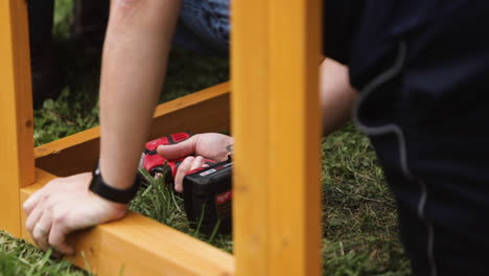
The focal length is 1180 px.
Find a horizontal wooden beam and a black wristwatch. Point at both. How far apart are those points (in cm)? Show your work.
Horizontal wooden beam: at (164, 122), depth: about 214.0 cm
Black wristwatch: at (112, 191), depth: about 160.0 cm
Offset across the image: about 10.7 cm
Depth offset = 214.0 - 160.0 = 54.0 cm
Straight-line distance = sqrt(offset across the image^2 + depth offset^2) = sqrt(10.7^2 + 54.0^2) = 55.0 cm
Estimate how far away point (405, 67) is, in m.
1.380
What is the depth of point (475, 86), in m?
1.347
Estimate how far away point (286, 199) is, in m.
1.368
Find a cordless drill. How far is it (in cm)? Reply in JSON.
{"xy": [196, 186], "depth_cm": 172.6}
